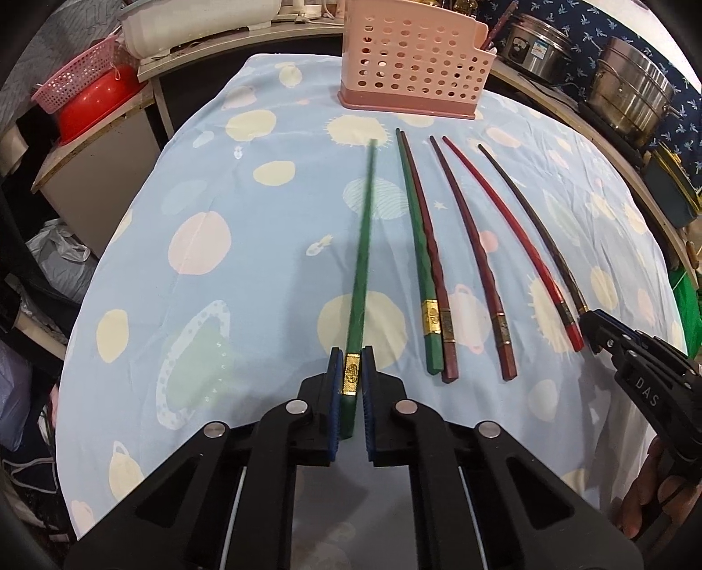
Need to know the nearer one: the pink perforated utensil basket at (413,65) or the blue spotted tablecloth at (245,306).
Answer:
the blue spotted tablecloth
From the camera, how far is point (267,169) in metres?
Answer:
~0.193 m
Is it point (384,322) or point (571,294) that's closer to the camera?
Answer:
point (384,322)
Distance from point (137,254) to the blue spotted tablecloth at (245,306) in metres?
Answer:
~0.099 m
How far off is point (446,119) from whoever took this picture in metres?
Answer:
~0.270 m
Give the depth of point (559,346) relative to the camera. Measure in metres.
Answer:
~0.141 m
